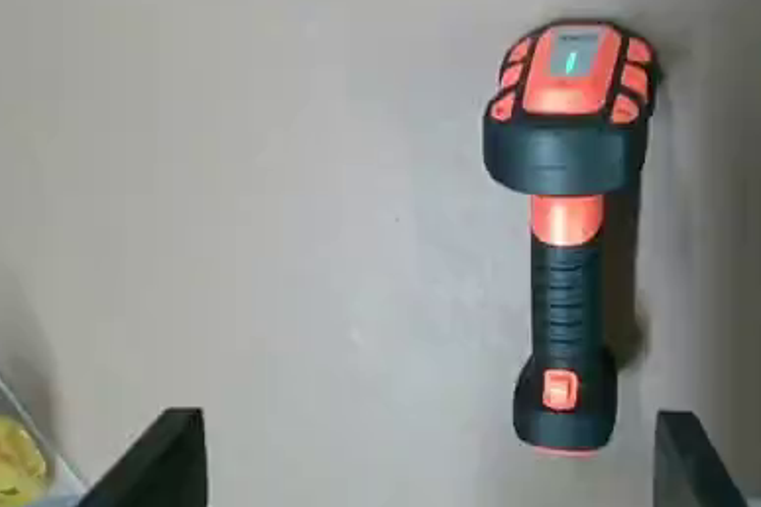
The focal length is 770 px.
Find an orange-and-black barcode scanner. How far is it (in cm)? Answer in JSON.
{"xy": [567, 223], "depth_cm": 33.1}
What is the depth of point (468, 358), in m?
0.430
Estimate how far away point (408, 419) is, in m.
0.446
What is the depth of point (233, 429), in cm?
47.4
